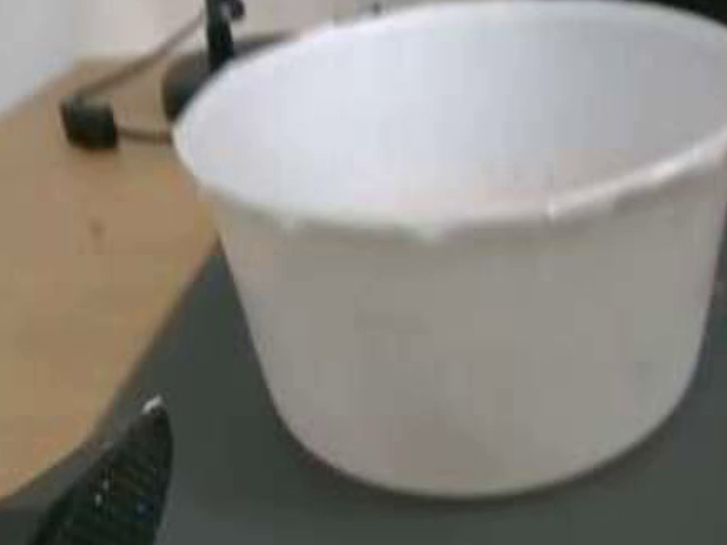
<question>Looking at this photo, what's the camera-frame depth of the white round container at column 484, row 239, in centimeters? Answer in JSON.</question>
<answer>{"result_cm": 23.2}</answer>
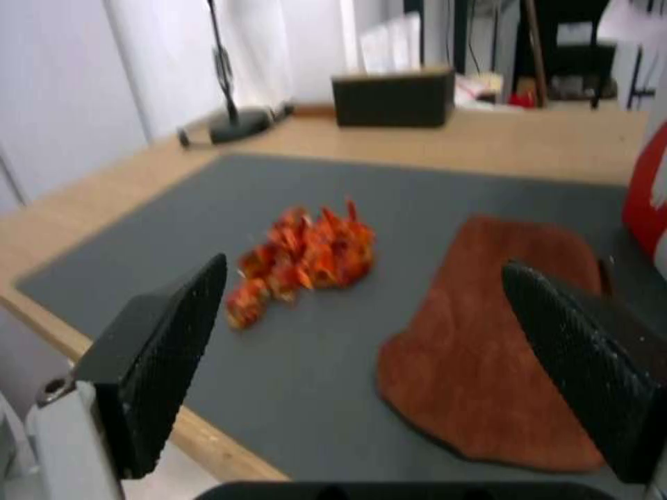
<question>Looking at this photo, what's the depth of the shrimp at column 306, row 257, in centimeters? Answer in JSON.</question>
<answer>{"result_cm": 36.6}</answer>
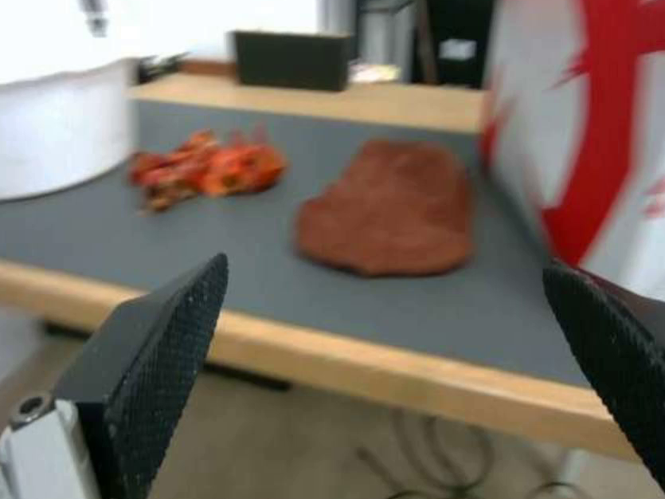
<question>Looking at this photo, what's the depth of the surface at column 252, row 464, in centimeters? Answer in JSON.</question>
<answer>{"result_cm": 107.9}</answer>
